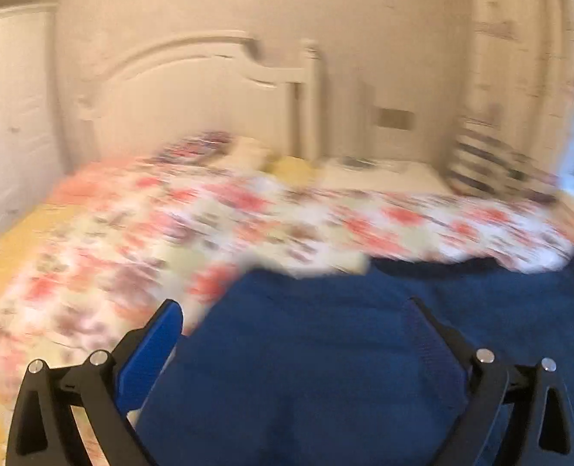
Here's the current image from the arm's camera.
the surface at (380, 20) vs the surface at (178, 408) nearer - the surface at (178, 408)
the surface at (250, 422) vs the surface at (230, 246) nearer - the surface at (250, 422)
the surface at (498, 264) vs the surface at (233, 158) nearer - the surface at (498, 264)
depth at the surface at (148, 295) - 10.9 inches
